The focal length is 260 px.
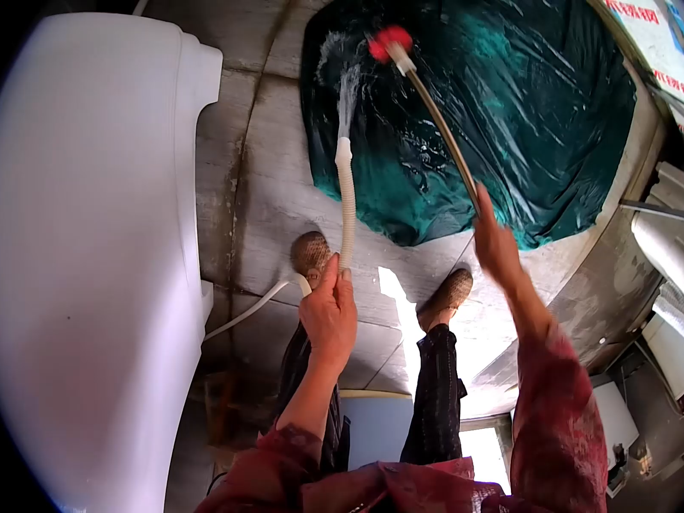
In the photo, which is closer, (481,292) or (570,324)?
(481,292)

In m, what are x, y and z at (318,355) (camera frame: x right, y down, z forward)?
(-0.030, 0.117, 0.294)

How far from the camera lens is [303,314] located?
315 millimetres

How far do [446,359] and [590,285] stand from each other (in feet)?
2.451

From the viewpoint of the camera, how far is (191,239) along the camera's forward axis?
0.477 meters

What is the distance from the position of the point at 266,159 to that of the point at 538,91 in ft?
2.091

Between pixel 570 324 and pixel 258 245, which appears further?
pixel 570 324

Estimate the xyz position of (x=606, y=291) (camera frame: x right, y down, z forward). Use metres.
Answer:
(1.150, 0.164, 0.702)

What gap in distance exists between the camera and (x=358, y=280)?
2.312 feet

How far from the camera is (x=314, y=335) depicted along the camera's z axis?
1.001ft

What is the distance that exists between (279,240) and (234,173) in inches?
7.76

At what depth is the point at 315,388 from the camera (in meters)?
0.282

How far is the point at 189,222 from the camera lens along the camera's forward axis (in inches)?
17.84

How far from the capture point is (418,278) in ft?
2.268

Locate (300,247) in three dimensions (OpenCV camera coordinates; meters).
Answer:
(-0.099, -0.022, 0.620)

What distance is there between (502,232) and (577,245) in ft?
1.874

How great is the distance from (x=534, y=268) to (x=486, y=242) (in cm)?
49.2

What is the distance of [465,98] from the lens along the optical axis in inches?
16.29

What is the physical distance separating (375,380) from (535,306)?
869 mm

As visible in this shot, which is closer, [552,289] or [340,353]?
[340,353]

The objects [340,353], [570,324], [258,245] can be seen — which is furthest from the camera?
[570,324]

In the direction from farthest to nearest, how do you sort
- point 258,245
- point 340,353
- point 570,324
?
1. point 570,324
2. point 258,245
3. point 340,353

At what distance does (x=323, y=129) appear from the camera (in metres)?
0.469
